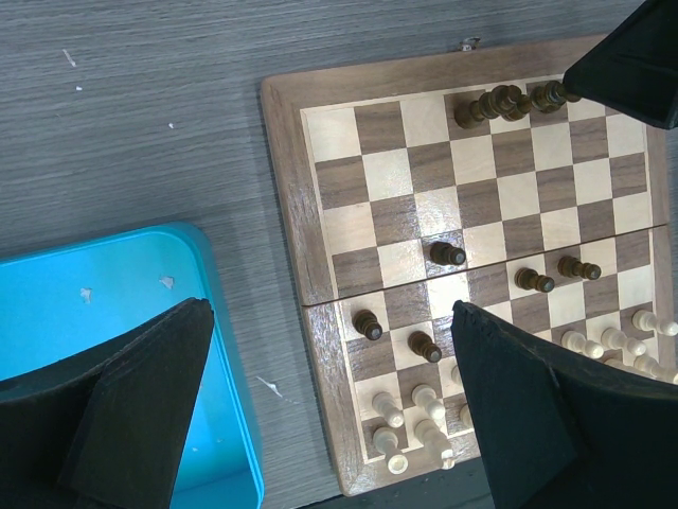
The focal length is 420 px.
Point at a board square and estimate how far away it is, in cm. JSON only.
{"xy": [377, 121], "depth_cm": 26.2}
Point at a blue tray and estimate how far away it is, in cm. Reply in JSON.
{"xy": [50, 322], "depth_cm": 25.8}
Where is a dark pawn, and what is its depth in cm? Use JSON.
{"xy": [366, 323], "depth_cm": 26.3}
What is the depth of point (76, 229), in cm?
25.7
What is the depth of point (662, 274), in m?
0.321
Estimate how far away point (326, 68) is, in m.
0.276
